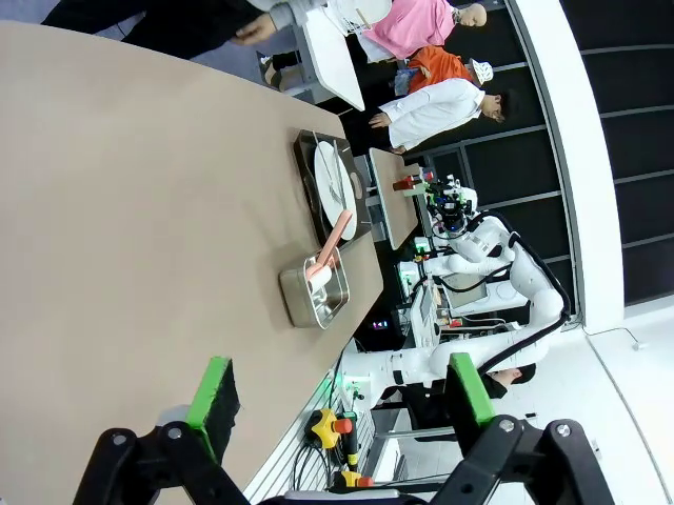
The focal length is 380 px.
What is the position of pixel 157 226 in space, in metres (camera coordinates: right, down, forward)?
(-0.203, -0.036, 0.404)

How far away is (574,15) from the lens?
323.9 centimetres

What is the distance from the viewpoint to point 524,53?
146.03 inches

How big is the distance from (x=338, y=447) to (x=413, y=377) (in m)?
0.301

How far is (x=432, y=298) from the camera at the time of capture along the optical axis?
2785 mm

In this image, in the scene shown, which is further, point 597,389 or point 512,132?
point 512,132

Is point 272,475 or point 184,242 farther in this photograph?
point 272,475

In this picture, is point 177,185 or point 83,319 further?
point 177,185

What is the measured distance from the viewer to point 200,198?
1.595ft

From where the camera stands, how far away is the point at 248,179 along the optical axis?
23.98 inches

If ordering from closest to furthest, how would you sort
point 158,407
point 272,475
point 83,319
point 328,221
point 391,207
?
point 83,319, point 158,407, point 272,475, point 328,221, point 391,207

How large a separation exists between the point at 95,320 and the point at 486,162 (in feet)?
15.474

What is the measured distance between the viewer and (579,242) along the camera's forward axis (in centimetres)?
389.1

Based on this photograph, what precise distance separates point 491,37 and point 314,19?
146.37 inches

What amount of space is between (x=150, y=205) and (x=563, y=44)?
480.0 centimetres

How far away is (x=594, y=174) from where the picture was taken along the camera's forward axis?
365.4 cm

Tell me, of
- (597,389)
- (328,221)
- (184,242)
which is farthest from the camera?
(597,389)

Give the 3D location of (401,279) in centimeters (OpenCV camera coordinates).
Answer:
(37.9, 11.9, 217.2)

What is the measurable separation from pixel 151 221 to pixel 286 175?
390mm

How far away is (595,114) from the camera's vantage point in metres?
3.475

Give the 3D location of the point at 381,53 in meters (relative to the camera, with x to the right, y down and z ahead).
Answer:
(0.329, -1.465, 2.452)

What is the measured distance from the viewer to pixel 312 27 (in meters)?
1.165

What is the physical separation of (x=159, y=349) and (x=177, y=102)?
32.6cm
